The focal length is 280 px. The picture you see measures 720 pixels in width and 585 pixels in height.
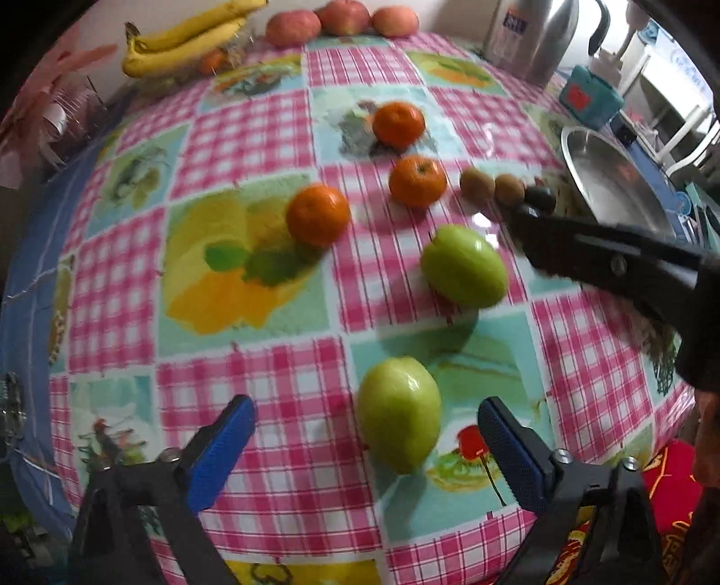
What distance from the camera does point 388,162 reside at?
0.591ft

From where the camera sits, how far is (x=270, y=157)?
0.581 ft

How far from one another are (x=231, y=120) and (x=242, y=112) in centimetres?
1.4

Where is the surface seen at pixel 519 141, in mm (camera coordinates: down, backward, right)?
(-174, -201, 153)

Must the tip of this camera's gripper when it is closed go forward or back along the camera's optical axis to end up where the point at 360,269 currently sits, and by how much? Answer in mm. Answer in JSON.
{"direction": "forward", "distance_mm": 27}

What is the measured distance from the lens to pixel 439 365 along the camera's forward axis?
0.146m

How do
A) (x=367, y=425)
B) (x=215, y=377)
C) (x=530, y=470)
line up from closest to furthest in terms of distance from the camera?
(x=530, y=470) < (x=367, y=425) < (x=215, y=377)

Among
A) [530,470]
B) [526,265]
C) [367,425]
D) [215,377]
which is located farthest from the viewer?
[526,265]

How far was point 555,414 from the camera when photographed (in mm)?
138

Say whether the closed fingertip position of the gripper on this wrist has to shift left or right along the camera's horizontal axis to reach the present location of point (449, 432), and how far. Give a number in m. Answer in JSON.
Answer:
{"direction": "right", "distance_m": 0.046}

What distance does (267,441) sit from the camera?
0.421 ft

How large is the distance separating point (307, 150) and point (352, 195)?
0.059 m

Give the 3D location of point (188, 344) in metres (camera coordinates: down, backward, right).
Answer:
(0.016, -0.141, -0.106)

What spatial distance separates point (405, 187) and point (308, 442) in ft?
0.497

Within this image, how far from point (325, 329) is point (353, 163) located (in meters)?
0.123

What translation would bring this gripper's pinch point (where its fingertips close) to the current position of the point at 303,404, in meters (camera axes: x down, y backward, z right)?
(0.011, -0.005, -0.031)

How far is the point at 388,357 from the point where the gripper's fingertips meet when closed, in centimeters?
2.4

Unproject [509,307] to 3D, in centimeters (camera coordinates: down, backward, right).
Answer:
(-0.6, -15.7, 9.1)

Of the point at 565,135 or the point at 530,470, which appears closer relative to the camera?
the point at 530,470

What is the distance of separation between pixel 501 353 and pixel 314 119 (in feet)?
0.761

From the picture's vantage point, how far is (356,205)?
16.9 cm

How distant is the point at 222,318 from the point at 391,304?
0.322 ft

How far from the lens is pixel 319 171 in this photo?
0.574 feet

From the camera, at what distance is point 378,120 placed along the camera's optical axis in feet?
0.529

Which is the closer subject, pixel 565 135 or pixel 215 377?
pixel 215 377

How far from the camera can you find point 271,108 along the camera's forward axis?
0.193 meters

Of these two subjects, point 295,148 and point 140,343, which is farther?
point 295,148
